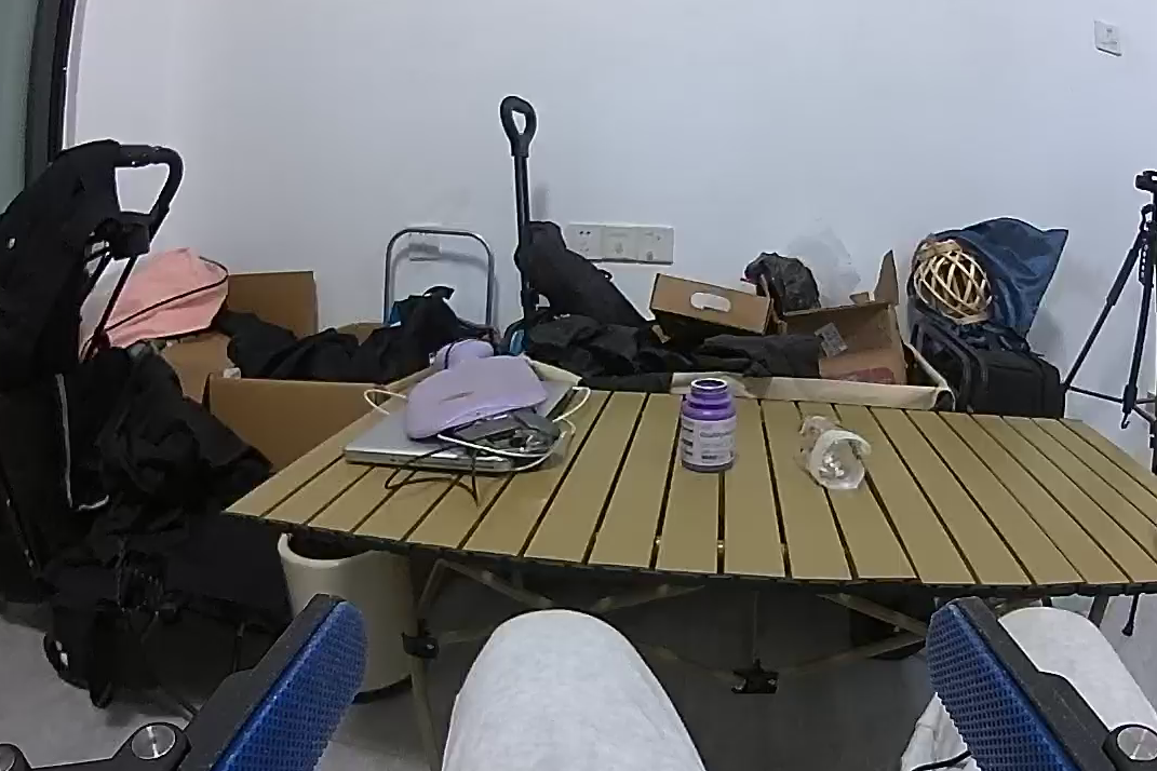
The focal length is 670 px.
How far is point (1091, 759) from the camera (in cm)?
6.3
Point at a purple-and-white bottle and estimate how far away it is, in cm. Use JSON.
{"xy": [705, 415], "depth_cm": 77.3}
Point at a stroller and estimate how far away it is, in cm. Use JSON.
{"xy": [160, 599], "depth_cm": 84.0}
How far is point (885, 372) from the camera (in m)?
1.15
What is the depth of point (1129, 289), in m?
1.38
